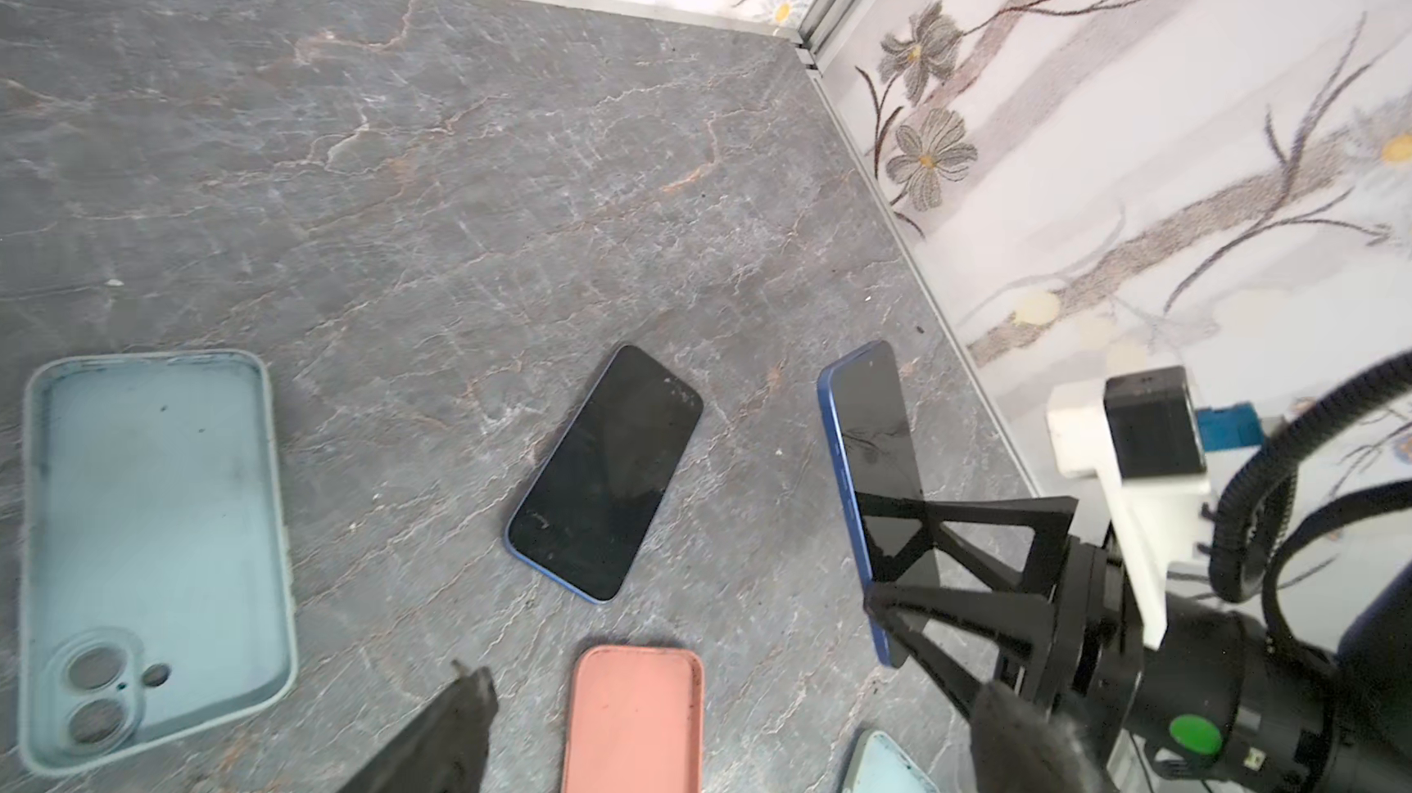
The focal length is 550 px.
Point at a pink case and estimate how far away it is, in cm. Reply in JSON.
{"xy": [634, 739], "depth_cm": 29.2}
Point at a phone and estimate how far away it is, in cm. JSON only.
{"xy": [590, 504], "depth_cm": 31.7}
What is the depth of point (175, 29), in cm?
30.2
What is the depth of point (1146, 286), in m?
0.529
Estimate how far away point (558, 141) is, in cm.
41.0
